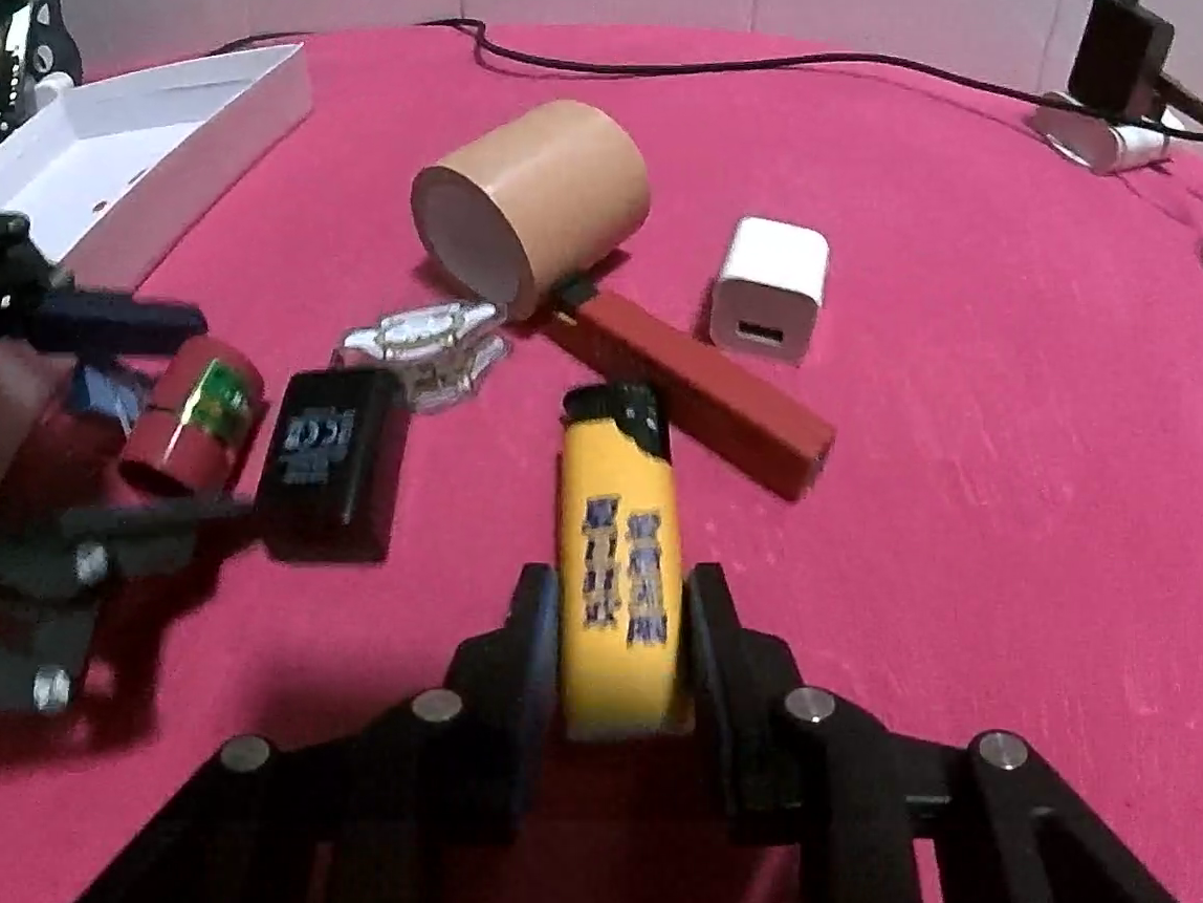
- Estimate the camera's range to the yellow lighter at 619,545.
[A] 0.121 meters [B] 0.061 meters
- [A] 0.121 meters
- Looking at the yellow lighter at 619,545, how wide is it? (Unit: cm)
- 2.4 centimeters
